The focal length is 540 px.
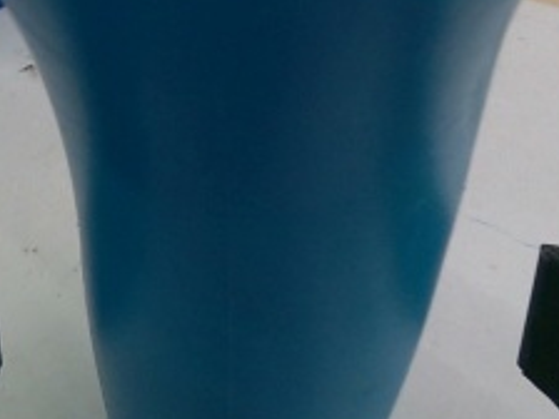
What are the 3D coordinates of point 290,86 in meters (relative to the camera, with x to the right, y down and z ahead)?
(0.001, -0.012, 0.054)

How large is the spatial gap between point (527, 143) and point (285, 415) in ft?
0.692

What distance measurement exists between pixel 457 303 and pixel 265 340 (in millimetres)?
128

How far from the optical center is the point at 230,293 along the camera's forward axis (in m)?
0.067

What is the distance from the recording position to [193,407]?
0.254 ft

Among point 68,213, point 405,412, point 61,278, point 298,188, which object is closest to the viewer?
point 298,188

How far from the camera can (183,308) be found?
0.226ft

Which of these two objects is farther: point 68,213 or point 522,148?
point 522,148

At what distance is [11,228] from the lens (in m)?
0.197

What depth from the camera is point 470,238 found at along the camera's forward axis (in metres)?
0.207

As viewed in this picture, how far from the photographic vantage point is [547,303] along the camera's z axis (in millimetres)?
93

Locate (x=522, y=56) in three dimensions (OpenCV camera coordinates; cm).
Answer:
(12.5, -8.0, 30.5)

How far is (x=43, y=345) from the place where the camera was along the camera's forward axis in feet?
0.529

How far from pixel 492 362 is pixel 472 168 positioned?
0.093 metres

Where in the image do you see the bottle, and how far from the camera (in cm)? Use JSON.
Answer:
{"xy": [265, 210], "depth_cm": 6.1}

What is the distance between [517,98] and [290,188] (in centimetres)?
24.7

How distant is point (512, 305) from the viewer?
185mm

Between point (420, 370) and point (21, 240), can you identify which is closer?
point (420, 370)
